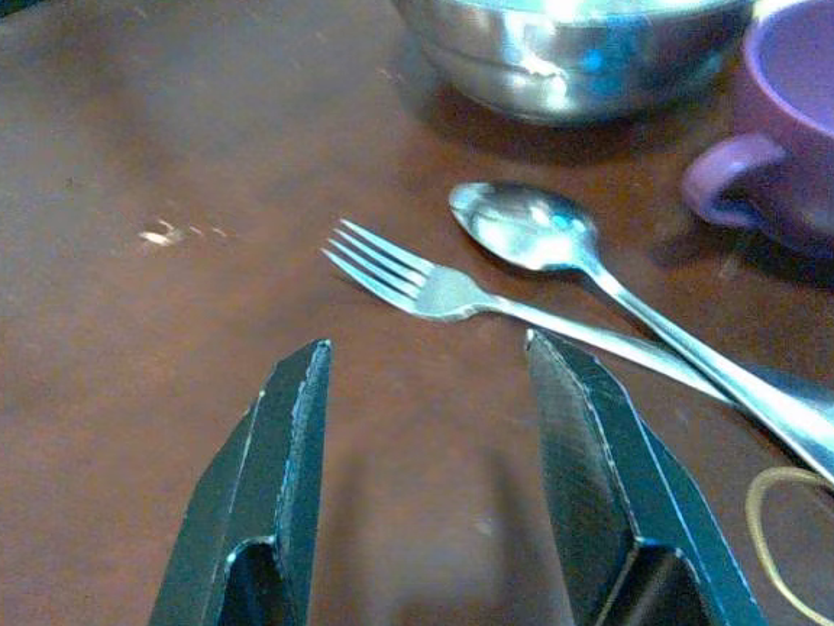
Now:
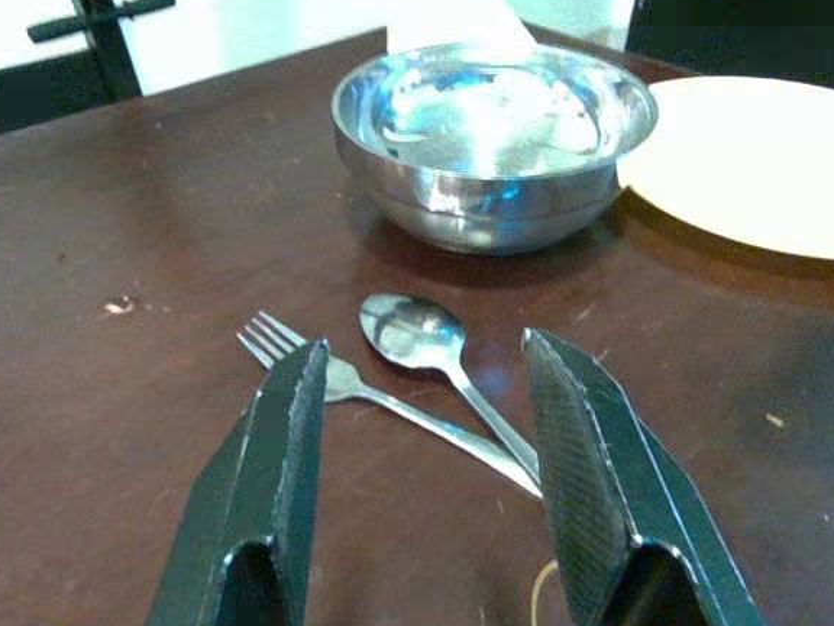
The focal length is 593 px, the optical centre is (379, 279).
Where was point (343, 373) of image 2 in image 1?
[459, 284]
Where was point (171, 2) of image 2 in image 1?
out of view
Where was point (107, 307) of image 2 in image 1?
[146, 237]
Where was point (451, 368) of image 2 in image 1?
[584, 263]
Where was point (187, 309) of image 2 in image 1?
[243, 228]
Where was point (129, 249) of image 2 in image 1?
[151, 165]
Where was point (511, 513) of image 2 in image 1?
[698, 424]
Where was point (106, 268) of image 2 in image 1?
[129, 191]
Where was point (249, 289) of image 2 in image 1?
[311, 195]
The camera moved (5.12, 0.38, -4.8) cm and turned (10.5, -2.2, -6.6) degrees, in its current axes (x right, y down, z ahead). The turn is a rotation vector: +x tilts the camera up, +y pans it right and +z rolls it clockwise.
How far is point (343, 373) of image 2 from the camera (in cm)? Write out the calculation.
Match in image 1: (459, 284)
Lens distortion: small
Corrected for the turn = (459, 284) rotated by (-10.5, 2.2, 6.6) degrees = (477, 405)
Shift in x = 477 - 343 = 134 px
Pixels from centre = 477 - 379 = 98 px
Depth = (focal length * move right - pixels from centre * move ahead) / shift = (593 * 5.12 - 98 * (-4.8)) / 134 = (3036.16 - (-470.4)) / 134 = 3506.56 / 134 = 26.2 cm
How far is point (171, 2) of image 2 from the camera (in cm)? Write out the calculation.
Match in image 1: out of view, so can't triangulate
Depth by eye ~ 106.2 cm
